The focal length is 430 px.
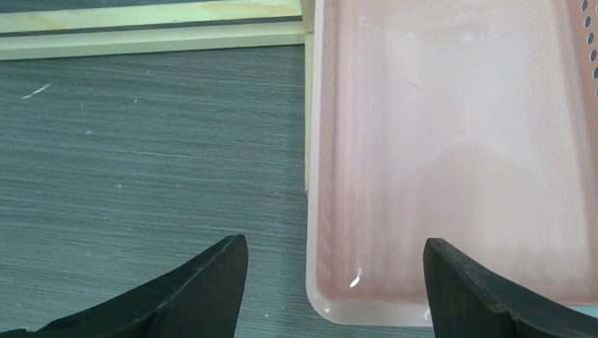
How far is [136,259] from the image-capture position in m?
0.314

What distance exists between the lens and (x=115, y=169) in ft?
1.115

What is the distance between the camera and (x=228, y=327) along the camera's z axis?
0.128m

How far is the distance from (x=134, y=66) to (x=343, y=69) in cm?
17.1

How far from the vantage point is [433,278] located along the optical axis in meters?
0.130

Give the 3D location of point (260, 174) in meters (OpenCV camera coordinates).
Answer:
(-0.028, 0.005, 0.325)

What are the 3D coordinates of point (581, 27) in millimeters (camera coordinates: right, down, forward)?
(221, -111, 319)

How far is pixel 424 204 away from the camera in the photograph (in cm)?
30.1

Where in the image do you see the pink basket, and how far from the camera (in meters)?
(314,150), 0.233 meters

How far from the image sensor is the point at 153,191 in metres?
0.330

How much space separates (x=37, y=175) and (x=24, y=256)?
61mm

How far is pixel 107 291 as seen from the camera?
12.12 inches

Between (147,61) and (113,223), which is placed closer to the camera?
(113,223)

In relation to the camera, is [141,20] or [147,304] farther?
[141,20]

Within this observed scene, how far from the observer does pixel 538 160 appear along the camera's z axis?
11.90 inches

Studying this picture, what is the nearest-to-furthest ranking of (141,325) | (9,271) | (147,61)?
1. (141,325)
2. (9,271)
3. (147,61)

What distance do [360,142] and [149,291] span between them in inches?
9.65

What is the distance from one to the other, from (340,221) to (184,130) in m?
0.142
